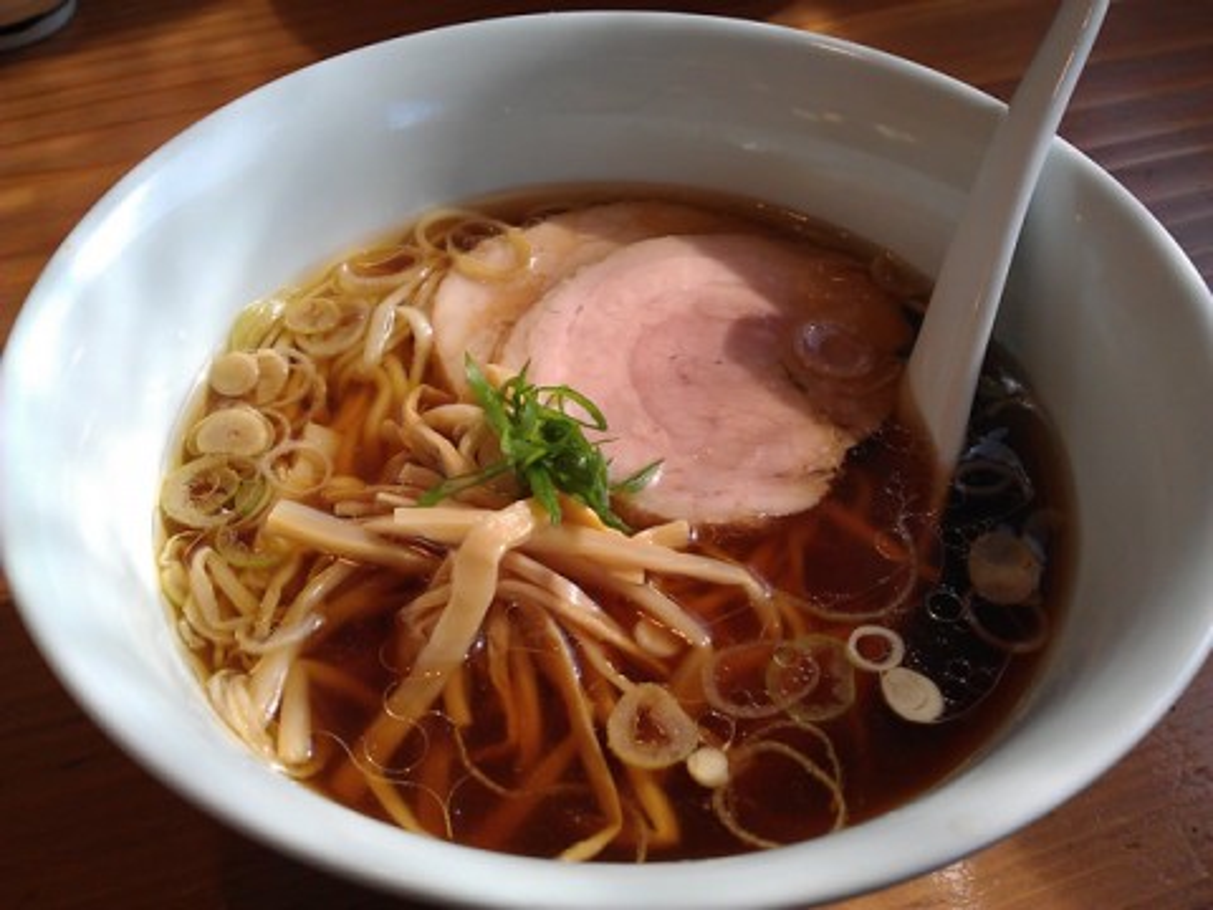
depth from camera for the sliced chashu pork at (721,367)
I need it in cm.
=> Measured from the camera, the sliced chashu pork at (721,367) is 35.3 centimeters away.
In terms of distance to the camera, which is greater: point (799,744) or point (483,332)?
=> In terms of distance to the camera, between point (799,744) and point (483,332) the larger belongs to point (483,332).
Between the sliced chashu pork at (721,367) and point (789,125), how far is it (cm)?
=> In the real scene, point (789,125) and the sliced chashu pork at (721,367) are separated by 4.8 centimeters, point to point.
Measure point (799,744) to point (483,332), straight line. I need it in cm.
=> The distance of point (799,744) from point (483,332) is about 10.2 centimeters.
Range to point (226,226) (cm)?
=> The camera is separated from point (226,226) by 33.8 centimeters.
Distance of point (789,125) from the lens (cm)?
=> The distance from the camera to point (789,125) is 36.1 centimeters.
